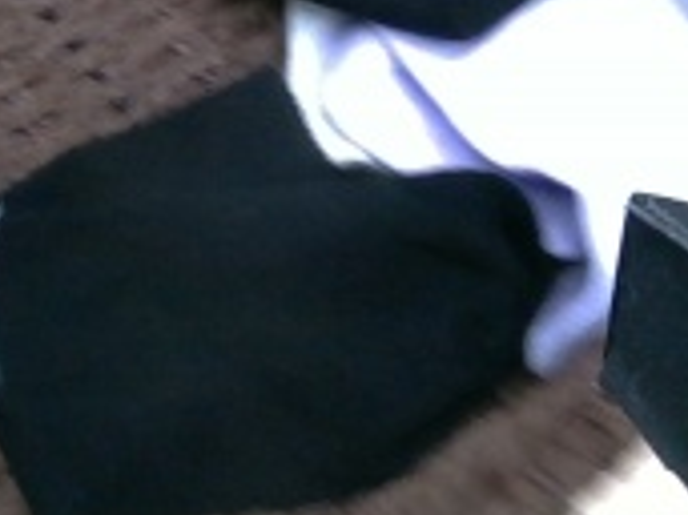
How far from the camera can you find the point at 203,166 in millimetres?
228

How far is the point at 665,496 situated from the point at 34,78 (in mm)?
204

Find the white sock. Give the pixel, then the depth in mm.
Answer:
(593, 90), 224 mm

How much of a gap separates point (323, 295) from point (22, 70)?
108 millimetres

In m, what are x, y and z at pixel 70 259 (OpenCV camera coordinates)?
(-0.070, 0.001, 0.216)

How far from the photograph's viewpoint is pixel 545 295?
216 mm

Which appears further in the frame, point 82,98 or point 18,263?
point 82,98

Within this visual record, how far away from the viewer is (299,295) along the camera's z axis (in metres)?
0.215

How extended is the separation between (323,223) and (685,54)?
0.103m

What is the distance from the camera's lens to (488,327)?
0.218m

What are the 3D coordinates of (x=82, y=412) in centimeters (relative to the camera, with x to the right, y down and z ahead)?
(-6.3, 3.7, 20.6)

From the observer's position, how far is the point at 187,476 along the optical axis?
209mm

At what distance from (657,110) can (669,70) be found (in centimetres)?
1.5

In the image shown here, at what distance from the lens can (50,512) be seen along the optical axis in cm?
20.2

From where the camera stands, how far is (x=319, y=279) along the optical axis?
216mm

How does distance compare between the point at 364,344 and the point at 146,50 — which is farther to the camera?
the point at 146,50

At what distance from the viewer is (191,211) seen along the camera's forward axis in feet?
0.726
